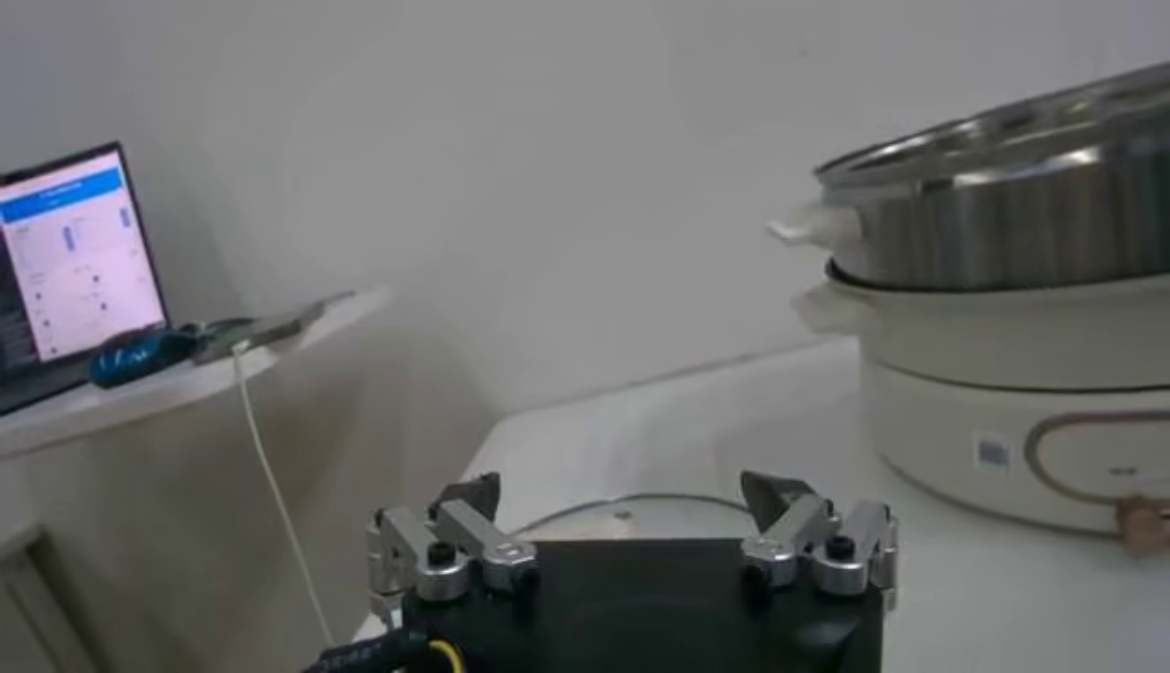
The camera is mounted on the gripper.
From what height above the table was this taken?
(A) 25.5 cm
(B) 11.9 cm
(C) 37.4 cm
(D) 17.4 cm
(A) 25.5 cm
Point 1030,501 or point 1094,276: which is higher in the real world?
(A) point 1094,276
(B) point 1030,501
(A) point 1094,276
